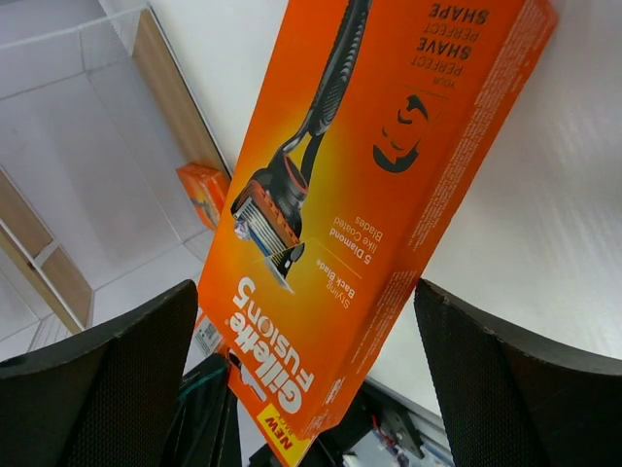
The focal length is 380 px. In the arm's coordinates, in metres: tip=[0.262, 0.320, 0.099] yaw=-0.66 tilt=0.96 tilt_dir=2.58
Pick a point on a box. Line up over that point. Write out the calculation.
Box: at (385, 101)
Where the gripper would land: (310, 283)
Offset right in the image ≈ -0.014 m (measured in the arm's xy plane; from this camera angle, the point appears right of the landing spot)
Offset up in the image ≈ 0.057 m
Image right, in the arm's axes = (cos(yaw), sin(yaw)) = (cos(-0.66), sin(-0.66)) = (0.790, -0.613)
Image up, in the arm's axes = (-sin(yaw), cos(yaw)) = (0.613, 0.790)
Move = offset right * image right + offset up * image up = -0.014 * (0.790, -0.613) + 0.057 * (0.613, 0.790) = (0.024, 0.054) m
Goal = tip + move = (0.262, 0.320) + (0.024, 0.054) = (0.286, 0.374) m
Length of the move = sqrt(0.024^2 + 0.054^2) = 0.059 m
Already lined up (within 0.02 m)? 0.059 >= 0.02, so no
